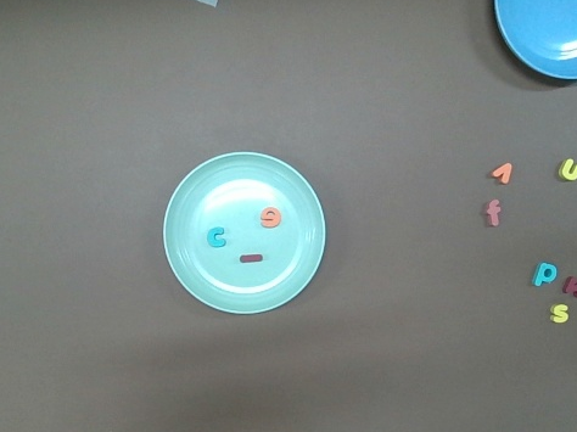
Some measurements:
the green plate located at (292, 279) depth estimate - 23 in.
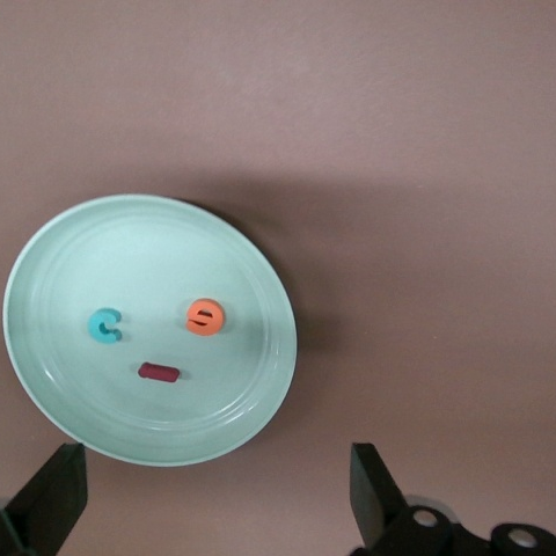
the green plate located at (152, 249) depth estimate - 12 in.
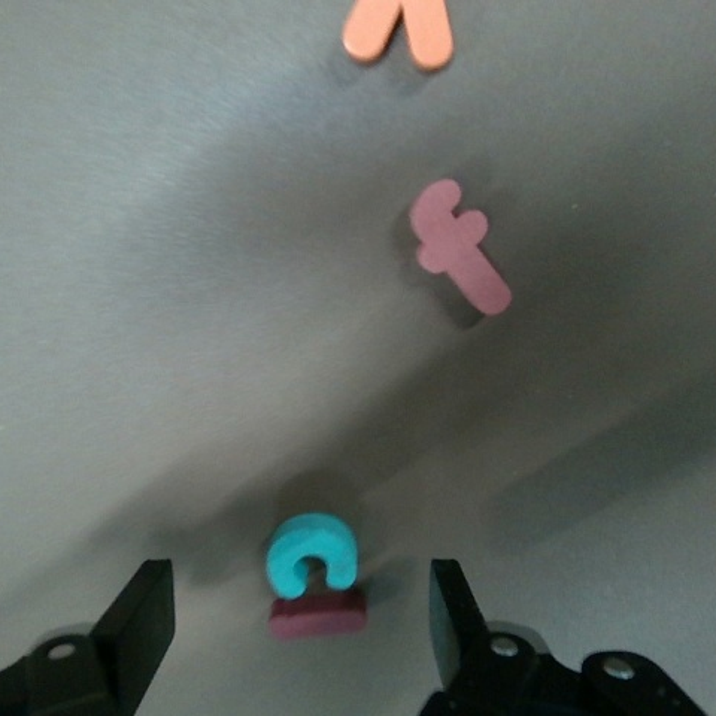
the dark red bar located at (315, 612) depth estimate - 6 in.
